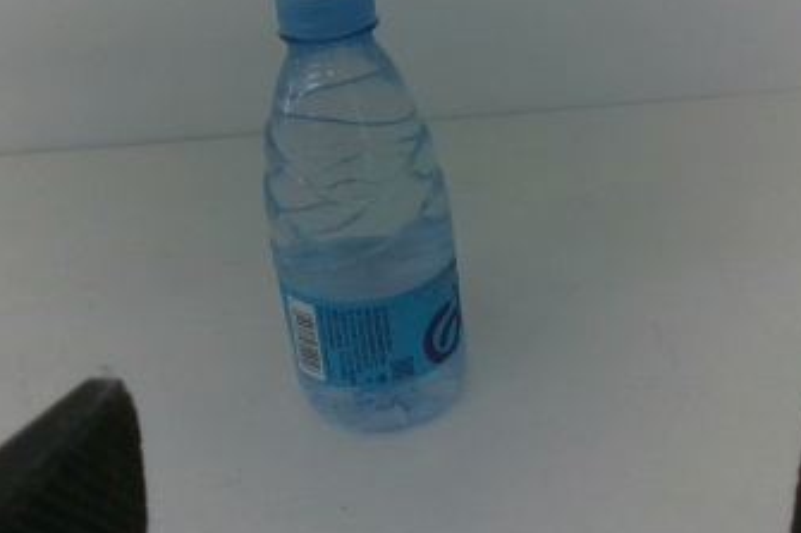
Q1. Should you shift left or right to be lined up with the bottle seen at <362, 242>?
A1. left

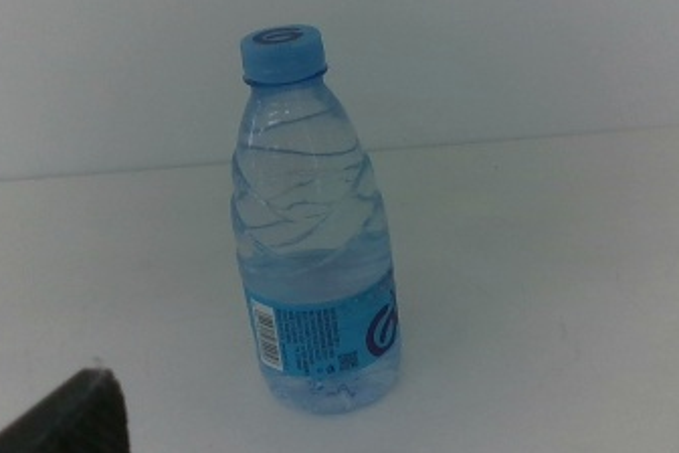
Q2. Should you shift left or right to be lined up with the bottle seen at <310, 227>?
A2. left

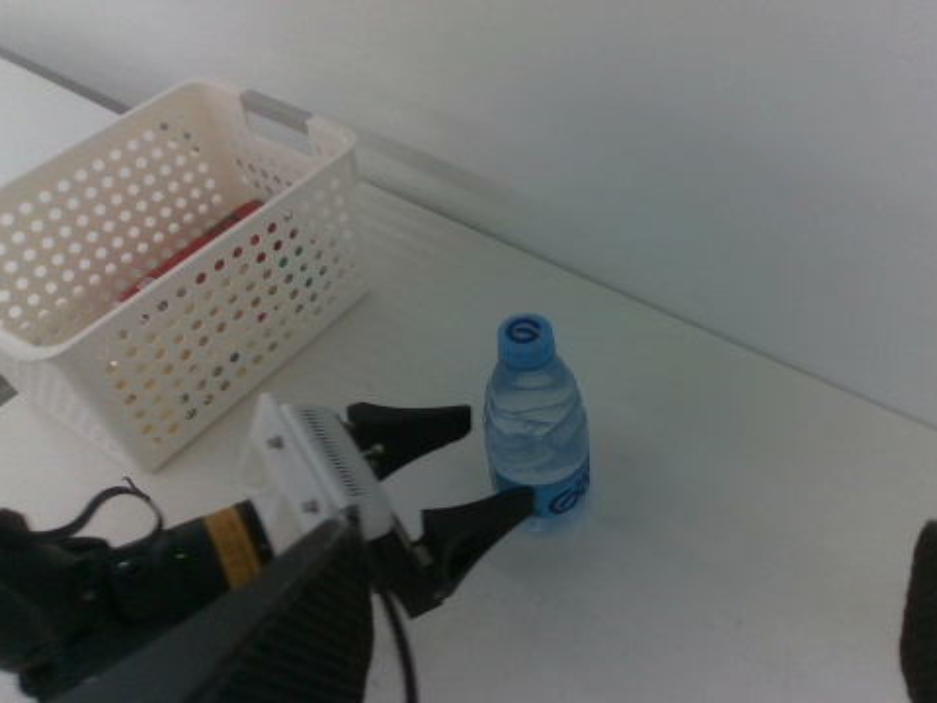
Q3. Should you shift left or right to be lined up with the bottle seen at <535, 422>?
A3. left

